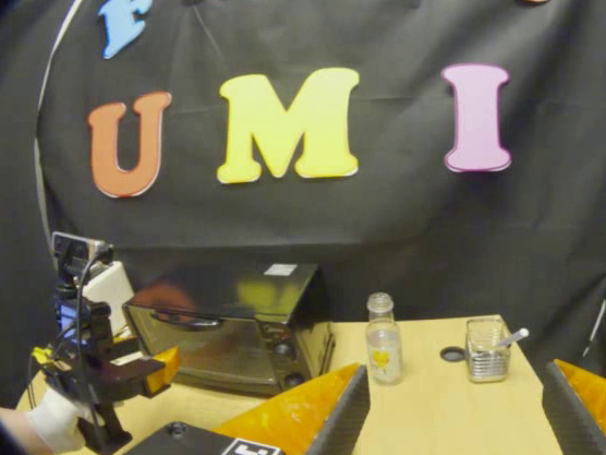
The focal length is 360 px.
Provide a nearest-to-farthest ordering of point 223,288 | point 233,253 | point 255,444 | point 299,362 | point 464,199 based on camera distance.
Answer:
point 255,444 < point 299,362 < point 223,288 < point 464,199 < point 233,253

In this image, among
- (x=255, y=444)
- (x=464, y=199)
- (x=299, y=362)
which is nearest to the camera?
(x=255, y=444)

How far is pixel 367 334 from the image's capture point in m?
0.55

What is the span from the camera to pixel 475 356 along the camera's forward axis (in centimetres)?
49.2

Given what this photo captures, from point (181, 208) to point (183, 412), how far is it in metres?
0.57

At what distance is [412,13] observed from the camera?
27.12 inches

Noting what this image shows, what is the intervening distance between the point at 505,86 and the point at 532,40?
0.17 metres

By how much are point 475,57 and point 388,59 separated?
0.690 feet

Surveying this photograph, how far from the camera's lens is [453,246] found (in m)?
0.77

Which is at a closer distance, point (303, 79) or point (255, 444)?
point (255, 444)

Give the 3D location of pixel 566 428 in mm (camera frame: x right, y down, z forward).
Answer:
(81, 82, 76)

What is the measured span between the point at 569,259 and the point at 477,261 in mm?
257

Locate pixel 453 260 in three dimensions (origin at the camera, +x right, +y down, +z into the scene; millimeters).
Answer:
(361, 91, 780)

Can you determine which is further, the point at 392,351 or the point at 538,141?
the point at 538,141

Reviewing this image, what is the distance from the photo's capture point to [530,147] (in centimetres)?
67.8

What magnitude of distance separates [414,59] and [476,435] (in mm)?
870

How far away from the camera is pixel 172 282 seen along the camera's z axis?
0.69 meters

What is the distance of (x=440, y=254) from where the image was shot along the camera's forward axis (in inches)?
30.92

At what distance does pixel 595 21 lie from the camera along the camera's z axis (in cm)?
54.5

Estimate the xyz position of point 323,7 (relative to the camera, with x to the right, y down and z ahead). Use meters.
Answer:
(-0.019, -0.626, 0.737)

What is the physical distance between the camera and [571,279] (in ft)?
2.29

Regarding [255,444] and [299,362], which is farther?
[299,362]

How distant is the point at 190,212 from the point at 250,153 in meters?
0.24
